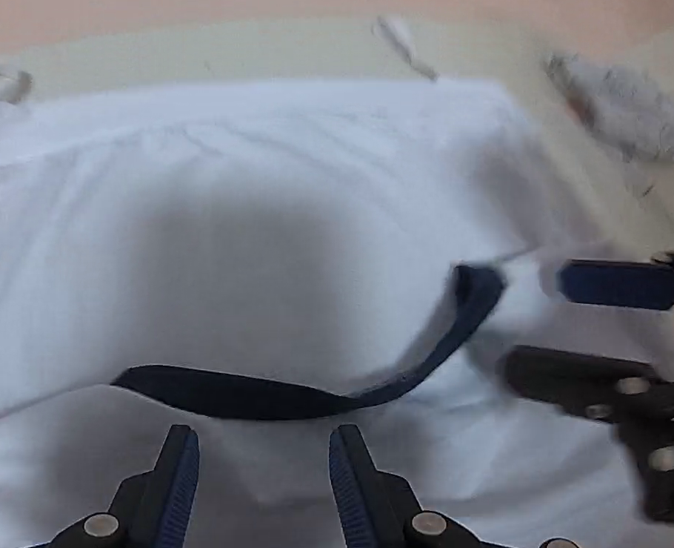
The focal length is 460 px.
Input: Identify the one closer to the camera: the curved navy neckband at (270, 400) or point (379, 190).
Output: The curved navy neckband at (270, 400)
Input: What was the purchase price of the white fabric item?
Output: The purchase price cannot be determined from the photo.
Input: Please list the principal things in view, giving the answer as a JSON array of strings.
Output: ["white fabric item", "dark navy strip", "black gripper fingers", "blurry grey-white object", "pale surface"]
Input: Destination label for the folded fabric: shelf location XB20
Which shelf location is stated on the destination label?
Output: XB20
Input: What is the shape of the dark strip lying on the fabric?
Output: A long, narrow, curved band
